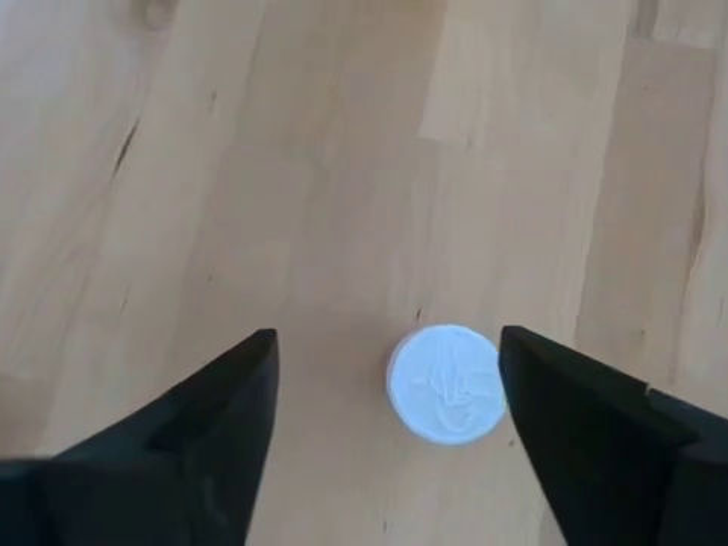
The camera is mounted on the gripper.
i need the depth for the surface at [175, 249] 24.1 cm
Estimate how far from the lens the pink bottle at [443, 384] is. 15.7 cm
2 cm: is the surface at [102, 442] farther than that from the camera? Yes or no? yes
I want to know how far the surface at [197, 272] is from the camera. 23.9 cm
Work out how far the pink bottle at [443, 384] is from the surface at [348, 28]. 19.8 cm
Say the depth of the surface at [410, 314]. 23.7 cm
what depth is the surface at [70, 323] at 23.4 cm
In this image, is the surface at [348, 28] over 40 cm away from the camera? Yes or no? no
